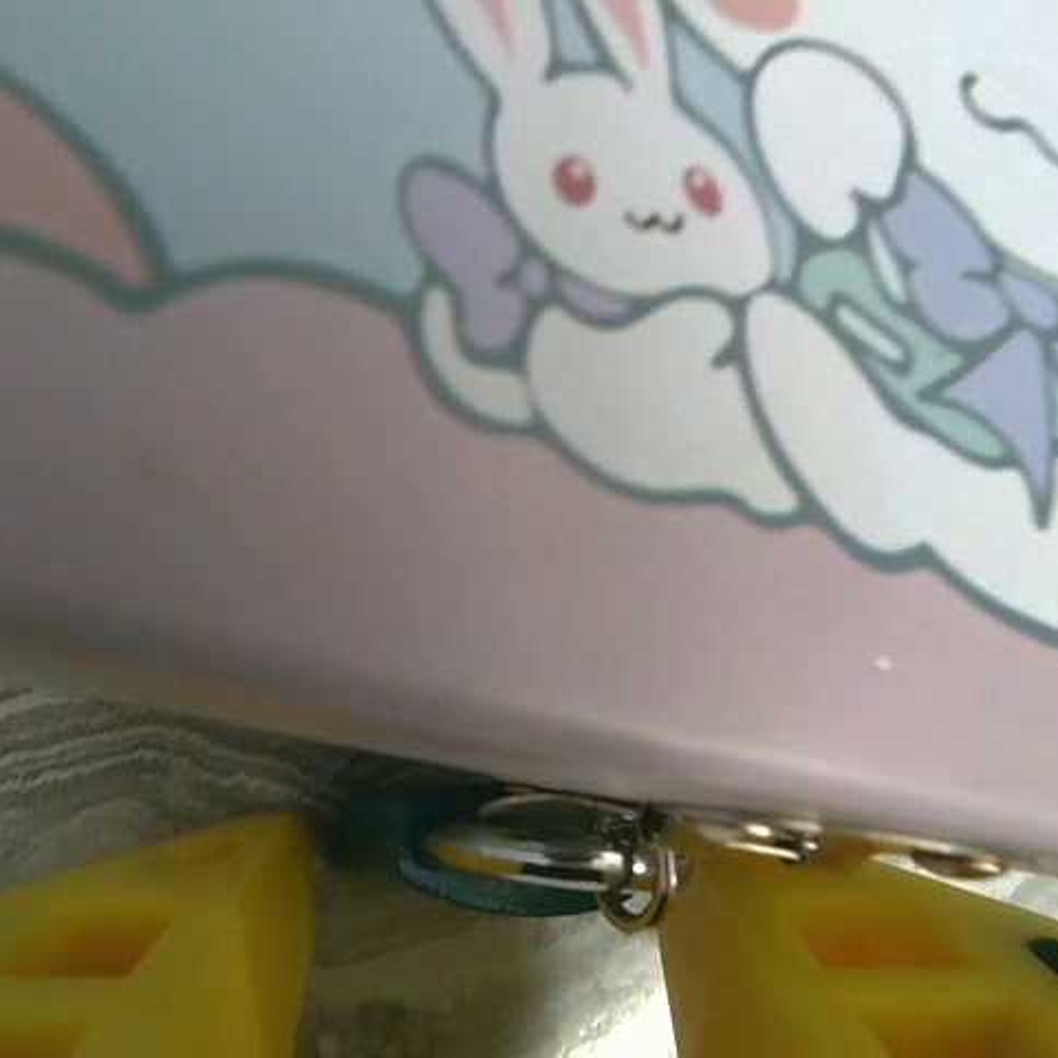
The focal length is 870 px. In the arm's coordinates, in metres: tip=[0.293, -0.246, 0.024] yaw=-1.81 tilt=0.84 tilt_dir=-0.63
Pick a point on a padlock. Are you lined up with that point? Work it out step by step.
Padlock: pixel (512, 854)
Going straight down, the gripper lands at: (479, 855)
Offset right in the image ≈ -0.001 m
Offset up in the image ≈ 0.000 m
Image right, in the arm's axes = (cos(yaw), sin(yaw)) = (cos(-1.81), sin(-1.81)) = (-0.237, -0.972)
Image up, in the arm's axes = (-sin(yaw), cos(yaw)) = (0.972, -0.237)
Move = offset right × image right + offset up × image up = -0.001 × (-0.237, -0.972) + 0.000 × (0.972, -0.237) = (0.000, 0.001) m
New position = tip + move = (0.293, -0.246) + (0.000, 0.001) = (0.293, -0.245) m
Length of the move = √(0.000² + 0.001²) = 0.001 m
Lined up (within 0.02 m)? 0.001 < 0.02, so yes
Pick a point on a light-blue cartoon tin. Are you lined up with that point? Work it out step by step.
Light-blue cartoon tin: pixel (305, 552)
Going straight down, the gripper lands at: (479, 855)
Offset right in the image ≈ -0.030 m
Offset up in the image ≈ 0.017 m
Image right, in the arm's axes = (cos(yaw), sin(yaw)) = (cos(-1.81), sin(-1.81)) = (-0.237, -0.972)
Image up, in the arm's axes = (-sin(yaw), cos(yaw)) = (0.972, -0.237)
Move = offset right × image right + offset up × image up = -0.030 × (-0.237, -0.972) + 0.017 × (0.972, -0.237) = (0.024, 0.025) m
New position = tip + move = (0.293, -0.246) + (0.024, 0.025) = (0.317, -0.221) m
Length of the move = √(0.024² + 0.025²) = 0.035 m
Lined up (within 0.02 m)? 0.035 ≥ 0.02, so no
